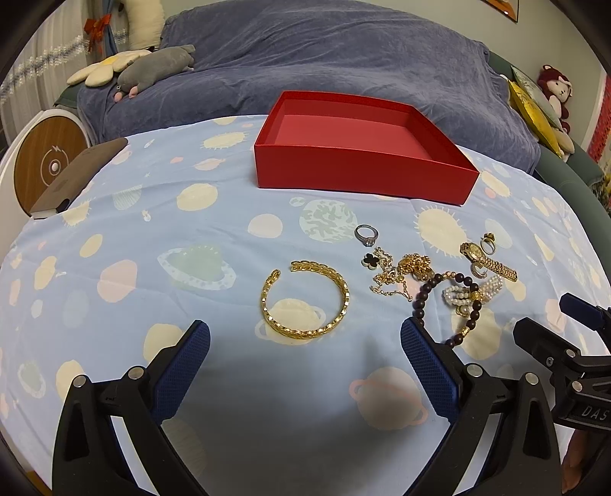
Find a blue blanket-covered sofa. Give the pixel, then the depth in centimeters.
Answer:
(325, 57), 80.1 centimeters

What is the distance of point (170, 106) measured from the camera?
2.120 ft

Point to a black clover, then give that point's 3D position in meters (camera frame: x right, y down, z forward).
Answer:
(370,261), at (0.049, 0.004, 0.179)

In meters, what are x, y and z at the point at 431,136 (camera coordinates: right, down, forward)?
(0.191, -0.184, 0.294)

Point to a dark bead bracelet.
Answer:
(447, 301)

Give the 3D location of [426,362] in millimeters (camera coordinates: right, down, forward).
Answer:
(49, 44, 81)

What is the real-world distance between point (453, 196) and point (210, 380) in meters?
0.284

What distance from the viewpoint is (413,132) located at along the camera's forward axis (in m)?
0.349

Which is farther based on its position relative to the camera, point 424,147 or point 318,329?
point 424,147

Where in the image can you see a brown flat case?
[76, 179]

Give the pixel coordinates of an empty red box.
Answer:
(363, 153)

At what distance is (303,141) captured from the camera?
0.995 ft

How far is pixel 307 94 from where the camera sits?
1.122 ft

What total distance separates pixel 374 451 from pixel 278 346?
3.51 inches

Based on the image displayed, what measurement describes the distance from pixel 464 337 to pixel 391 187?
159 millimetres

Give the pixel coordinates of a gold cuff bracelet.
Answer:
(306,298)

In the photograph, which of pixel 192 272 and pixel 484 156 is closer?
pixel 192 272

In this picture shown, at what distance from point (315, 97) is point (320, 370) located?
1.336 feet

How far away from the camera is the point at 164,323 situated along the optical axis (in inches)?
5.42

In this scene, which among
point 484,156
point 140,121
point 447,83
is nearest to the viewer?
point 484,156

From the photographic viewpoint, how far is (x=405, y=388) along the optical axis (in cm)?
12.1

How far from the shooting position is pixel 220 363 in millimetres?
127

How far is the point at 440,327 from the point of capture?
0.147 metres
